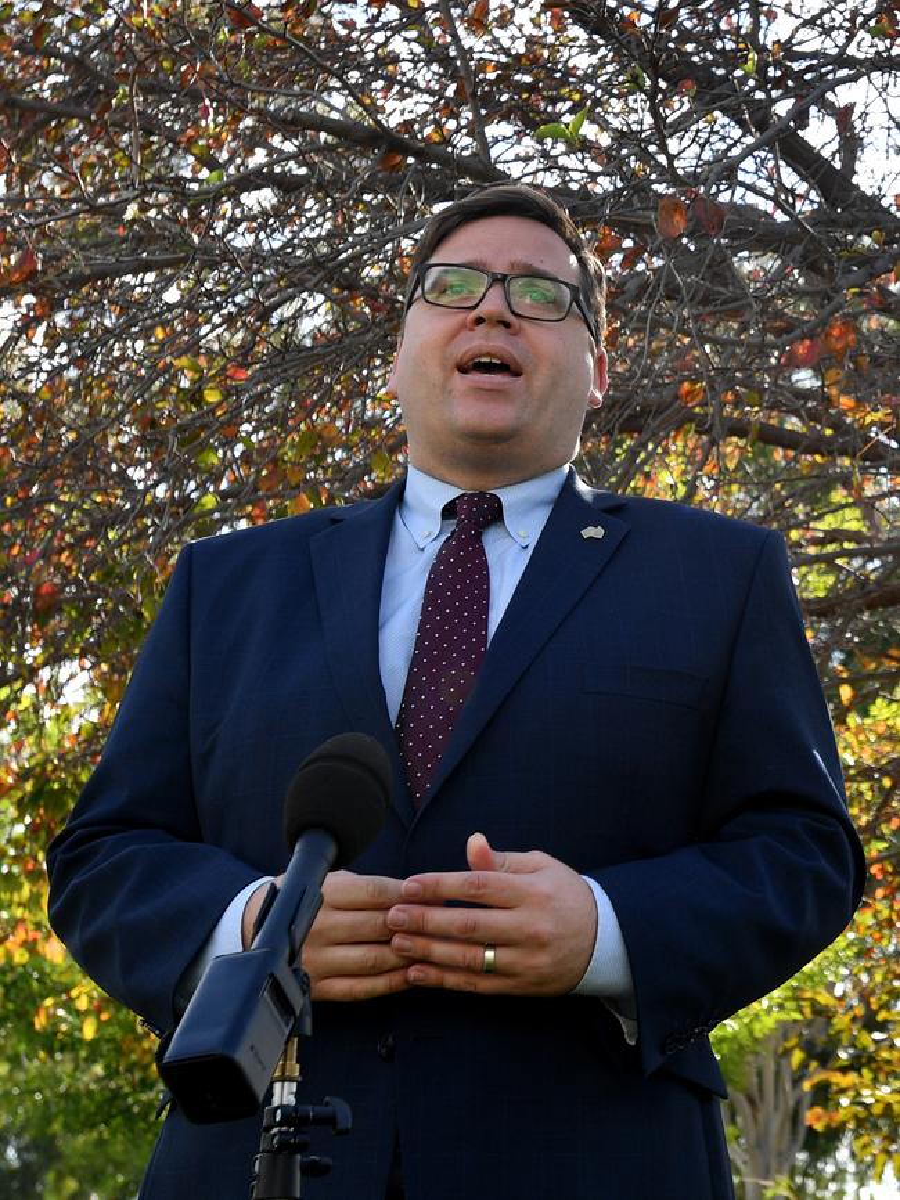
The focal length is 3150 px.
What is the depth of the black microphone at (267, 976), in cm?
170.4
